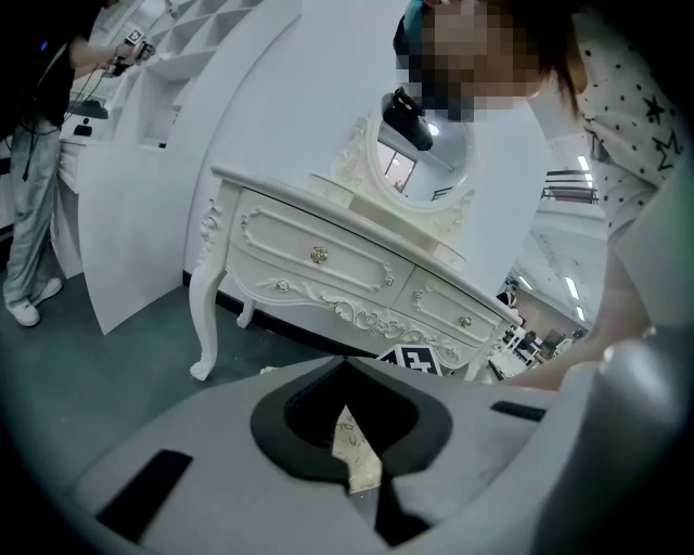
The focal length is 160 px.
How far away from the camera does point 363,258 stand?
330 mm

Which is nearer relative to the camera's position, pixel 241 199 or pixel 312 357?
pixel 241 199

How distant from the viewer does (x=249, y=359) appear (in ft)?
2.314

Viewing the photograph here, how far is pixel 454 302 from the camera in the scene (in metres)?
0.367

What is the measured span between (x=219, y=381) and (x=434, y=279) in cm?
89.4

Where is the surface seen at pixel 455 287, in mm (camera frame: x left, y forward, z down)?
(-265, 354, 25)

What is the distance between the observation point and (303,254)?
0.306 meters

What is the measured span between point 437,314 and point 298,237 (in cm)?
37.4

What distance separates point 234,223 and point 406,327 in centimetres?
46.6

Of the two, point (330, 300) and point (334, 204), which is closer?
point (334, 204)

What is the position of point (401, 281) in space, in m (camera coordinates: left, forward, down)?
(-0.124, 0.358, 0.008)

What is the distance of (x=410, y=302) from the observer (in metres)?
0.378

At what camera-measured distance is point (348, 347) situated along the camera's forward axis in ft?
3.167

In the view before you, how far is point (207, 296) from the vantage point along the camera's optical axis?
0.352 meters

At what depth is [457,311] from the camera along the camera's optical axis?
0.374m

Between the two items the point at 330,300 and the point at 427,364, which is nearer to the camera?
the point at 427,364

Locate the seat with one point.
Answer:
[357, 450]

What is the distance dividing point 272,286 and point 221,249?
156mm
